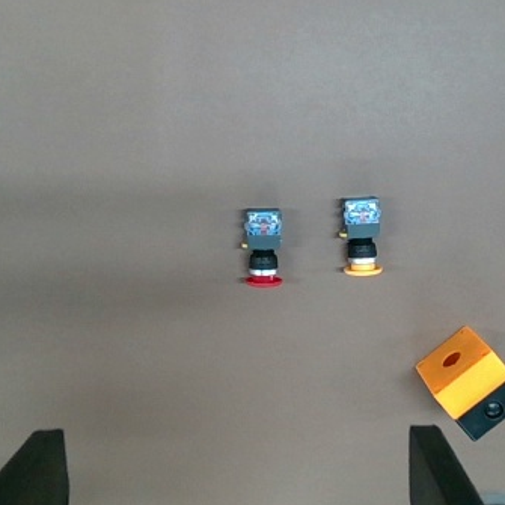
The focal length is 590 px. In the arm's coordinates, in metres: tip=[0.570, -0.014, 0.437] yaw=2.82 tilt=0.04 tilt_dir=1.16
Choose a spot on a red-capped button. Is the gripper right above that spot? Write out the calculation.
Red-capped button: at (266, 246)
Going straight down, the gripper lands at: (262, 222)
Error right in the picture ~ 0.003 m
Error up in the picture ~ -0.023 m
Picture right, in the arm's axes = (cos(yaw), sin(yaw)) = (cos(2.82), sin(2.82)) = (-0.949, 0.316)
Picture up, in the arm's axes = (-sin(yaw), cos(yaw)) = (-0.316, -0.949)
Move = error right * picture right + error up * picture up = 0.003 * (-0.949, 0.316) + (-0.023) * (-0.316, -0.949) = (0.004, 0.023) m
Goal = tip + move = (0.570, -0.014) + (0.004, 0.023) = (0.574, 0.009) m
Distance to move = sqrt(0.004**2 + 0.023**2) = 0.023 m
Lined up (within 0.02 m)? 0.023 >= 0.02, so no
